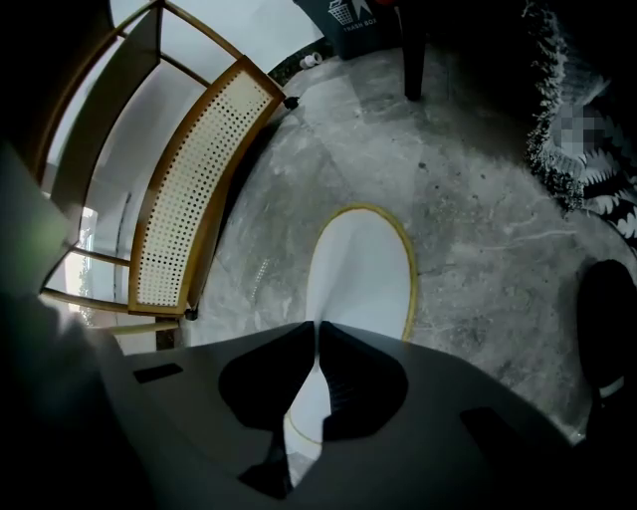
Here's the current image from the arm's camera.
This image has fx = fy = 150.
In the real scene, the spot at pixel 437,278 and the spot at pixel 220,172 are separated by 40.6 cm, point to point.
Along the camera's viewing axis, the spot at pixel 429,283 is 11.3 cm out.
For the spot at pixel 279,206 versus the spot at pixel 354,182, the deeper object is the spot at pixel 279,206.
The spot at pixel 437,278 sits 11.0 cm from the camera.
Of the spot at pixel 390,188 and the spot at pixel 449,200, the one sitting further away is the spot at pixel 390,188.
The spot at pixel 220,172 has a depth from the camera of 27.0 cm.
